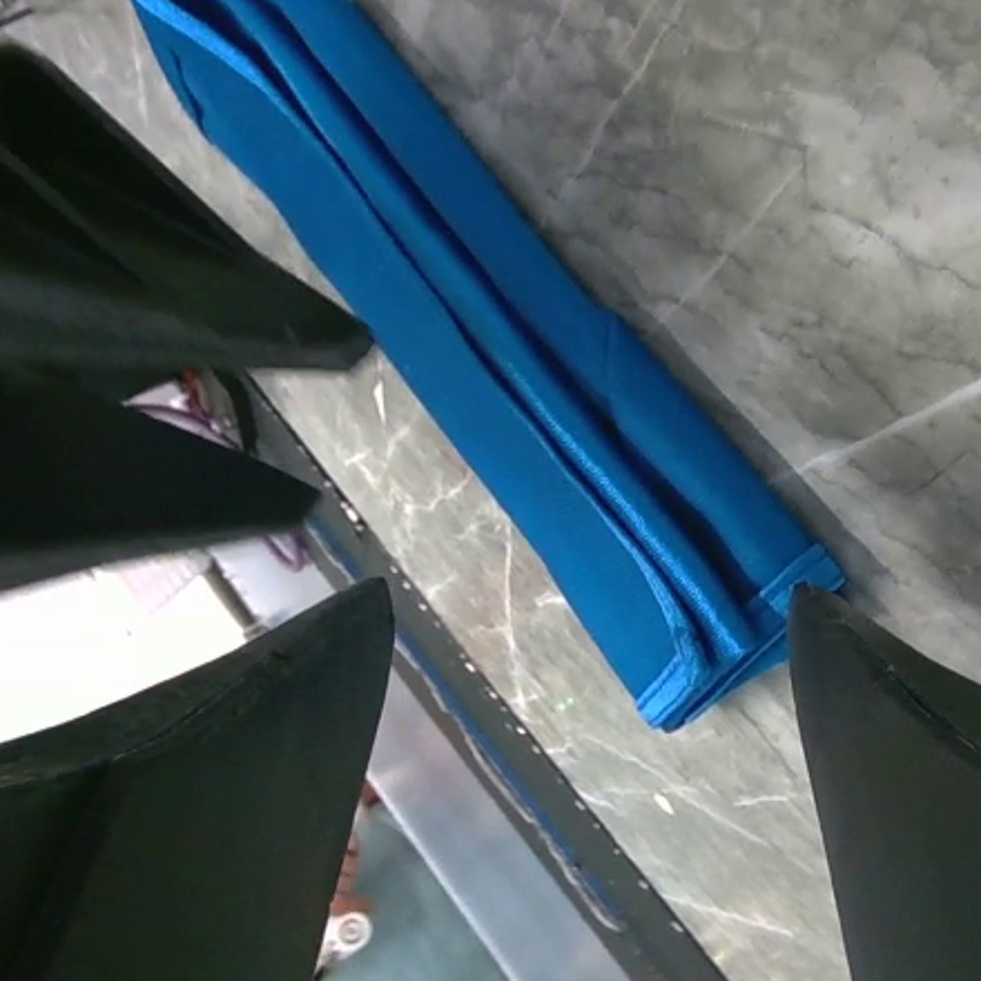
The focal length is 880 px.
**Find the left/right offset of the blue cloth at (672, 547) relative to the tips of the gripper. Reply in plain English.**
I need to move sideways to line up with the blue cloth, and the move is 1.6 centimeters right.

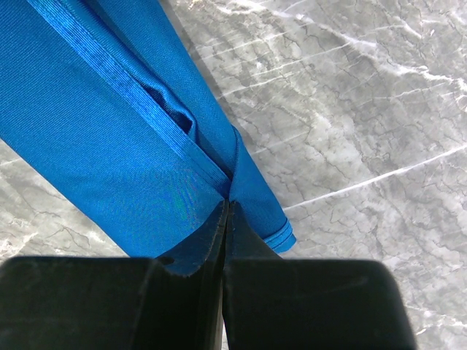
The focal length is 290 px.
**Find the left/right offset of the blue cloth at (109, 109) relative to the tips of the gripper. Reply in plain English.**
I need to move sideways to line up with the blue cloth, and the move is 5.2 centimeters left.

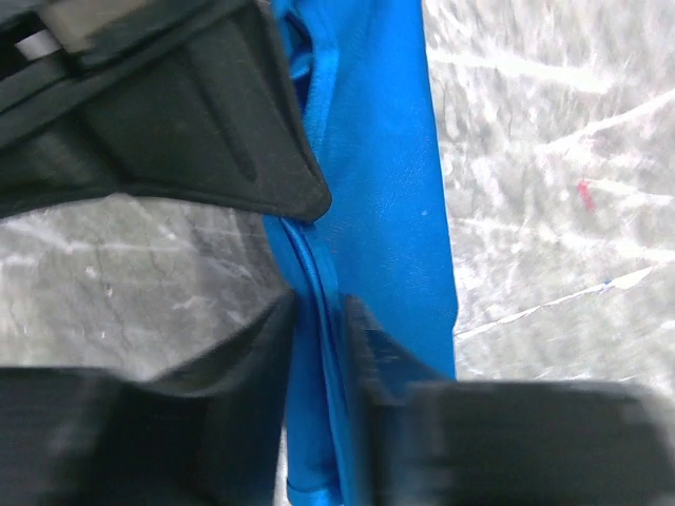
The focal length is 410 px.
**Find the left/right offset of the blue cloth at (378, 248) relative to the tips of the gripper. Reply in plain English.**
I need to move sideways to line up with the blue cloth, and the move is 2.4 centimeters right.

